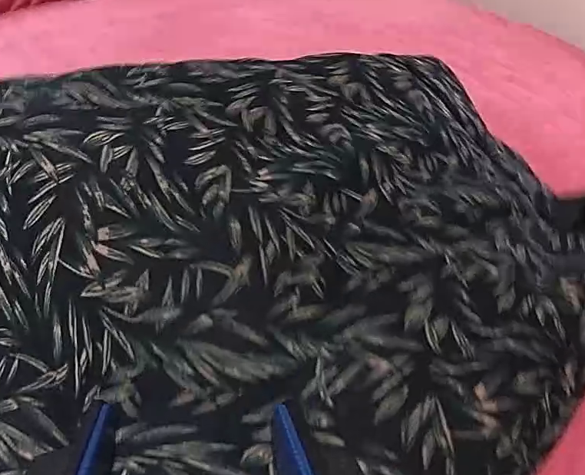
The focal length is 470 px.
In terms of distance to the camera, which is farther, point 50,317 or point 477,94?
point 477,94

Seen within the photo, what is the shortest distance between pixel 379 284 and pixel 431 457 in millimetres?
64

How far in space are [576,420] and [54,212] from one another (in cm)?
20.9

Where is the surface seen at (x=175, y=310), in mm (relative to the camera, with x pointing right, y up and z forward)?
(-35, -22, 139)

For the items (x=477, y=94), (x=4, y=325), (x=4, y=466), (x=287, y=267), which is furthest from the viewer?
(x=477, y=94)

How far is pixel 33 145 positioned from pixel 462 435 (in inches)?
7.14

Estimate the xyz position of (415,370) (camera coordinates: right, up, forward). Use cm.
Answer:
(4.1, -4.1, 14.5)

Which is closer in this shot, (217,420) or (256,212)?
(217,420)

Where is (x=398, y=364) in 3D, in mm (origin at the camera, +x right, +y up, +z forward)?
(35, -39, 146)

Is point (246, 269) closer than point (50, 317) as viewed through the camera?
No

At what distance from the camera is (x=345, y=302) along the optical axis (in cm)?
15.8

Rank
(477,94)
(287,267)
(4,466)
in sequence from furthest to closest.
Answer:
(477,94) > (287,267) > (4,466)

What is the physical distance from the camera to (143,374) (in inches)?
4.94

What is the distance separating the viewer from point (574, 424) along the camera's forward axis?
15.0 centimetres

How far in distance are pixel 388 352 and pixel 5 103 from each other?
178mm

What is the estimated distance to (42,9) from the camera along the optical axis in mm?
804

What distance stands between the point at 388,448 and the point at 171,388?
65mm

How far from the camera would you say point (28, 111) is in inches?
6.62

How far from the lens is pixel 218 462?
111 mm

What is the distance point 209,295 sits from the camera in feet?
0.476

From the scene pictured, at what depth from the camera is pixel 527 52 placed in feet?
2.373

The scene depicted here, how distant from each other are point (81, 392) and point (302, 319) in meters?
0.071

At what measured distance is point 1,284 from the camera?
0.432 feet
